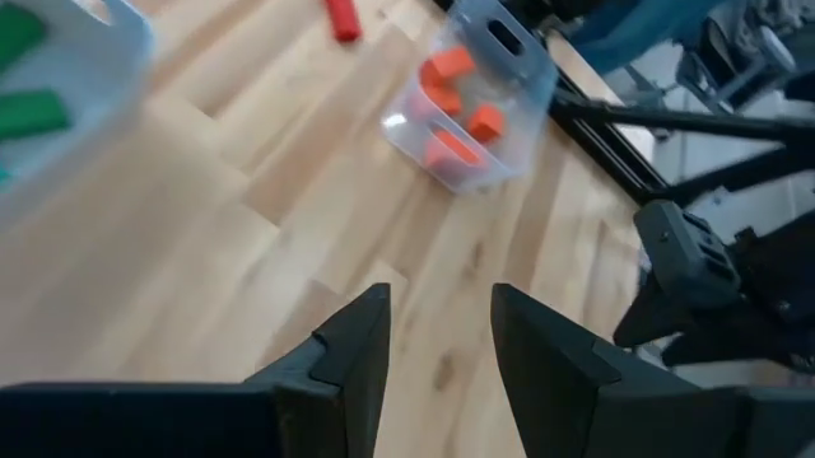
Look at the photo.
**Which side of the image, right or left, is nearer to the green block at (32, 110)?**
Left.

**From the camera's view, to sweep the orange-coral cube block at (485, 126) away from the gripper, do you sweep to the right?**
Yes.

**Shifting my gaze from the orange-coral cube block at (485, 126) to the green block at (32, 110) in this shot, do my eyes move left or right?**
Left.

